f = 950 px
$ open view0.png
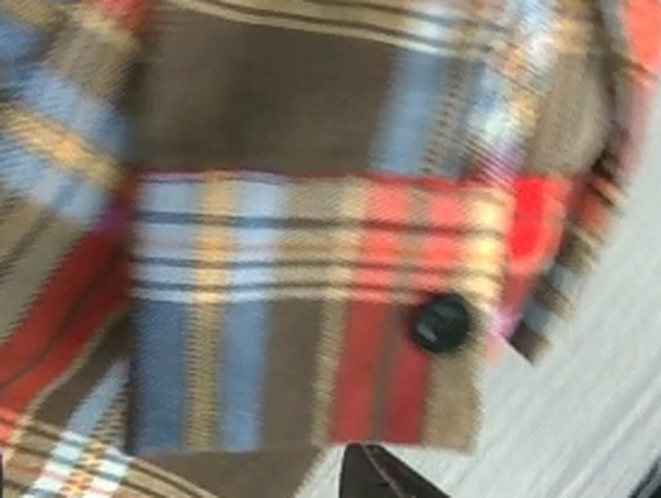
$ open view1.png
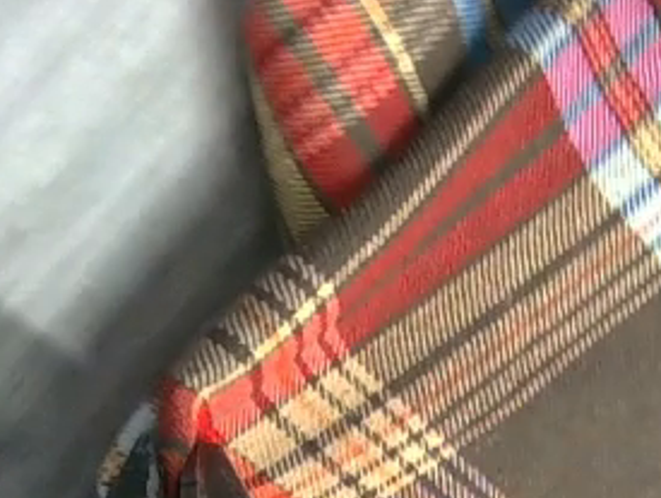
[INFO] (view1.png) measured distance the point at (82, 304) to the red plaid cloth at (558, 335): 7.5 cm.
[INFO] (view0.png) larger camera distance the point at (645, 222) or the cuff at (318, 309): The point at (645, 222).
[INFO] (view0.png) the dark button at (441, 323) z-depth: 17.9 cm.
